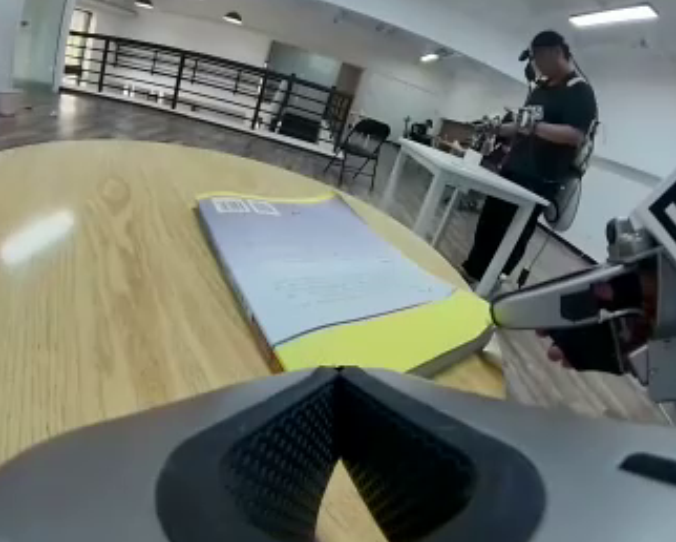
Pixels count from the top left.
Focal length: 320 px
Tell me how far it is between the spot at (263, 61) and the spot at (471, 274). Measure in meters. ~4.660 m.
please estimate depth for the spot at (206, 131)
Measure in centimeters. ~365.3 cm.
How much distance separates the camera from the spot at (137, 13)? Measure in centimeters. ~379.7 cm.
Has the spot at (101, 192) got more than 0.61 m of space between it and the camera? No.
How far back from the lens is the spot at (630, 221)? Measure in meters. ~0.203 m.
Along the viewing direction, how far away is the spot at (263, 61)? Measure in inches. ~174.7 in.
